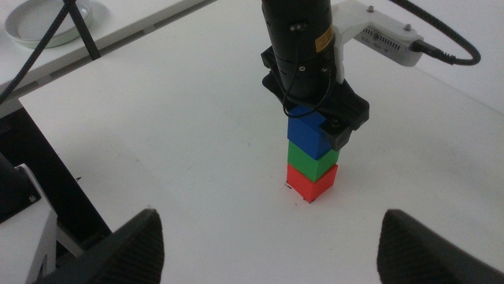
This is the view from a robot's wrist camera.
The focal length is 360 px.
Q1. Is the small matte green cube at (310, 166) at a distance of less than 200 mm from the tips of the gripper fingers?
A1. No

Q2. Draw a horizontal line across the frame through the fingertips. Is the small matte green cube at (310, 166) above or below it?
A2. The small matte green cube at (310, 166) appears above the fingertips in the frame.

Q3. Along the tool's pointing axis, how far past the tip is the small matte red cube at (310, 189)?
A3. Something like 336 mm.

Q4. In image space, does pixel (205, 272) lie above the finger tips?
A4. No.

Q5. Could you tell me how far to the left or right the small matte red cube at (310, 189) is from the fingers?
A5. I'd say 72 mm right.

